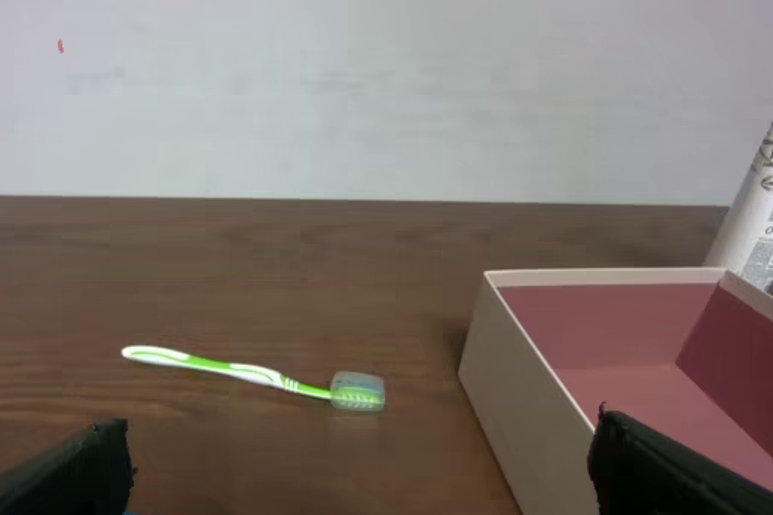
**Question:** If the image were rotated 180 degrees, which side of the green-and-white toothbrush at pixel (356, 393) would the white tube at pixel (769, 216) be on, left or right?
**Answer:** left

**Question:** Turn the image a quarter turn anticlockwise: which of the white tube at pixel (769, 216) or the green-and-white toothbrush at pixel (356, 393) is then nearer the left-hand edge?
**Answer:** the white tube

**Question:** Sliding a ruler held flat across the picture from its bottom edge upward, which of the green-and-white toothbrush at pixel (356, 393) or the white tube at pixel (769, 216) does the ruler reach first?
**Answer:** the green-and-white toothbrush

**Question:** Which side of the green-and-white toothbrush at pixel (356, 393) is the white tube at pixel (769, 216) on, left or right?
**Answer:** right

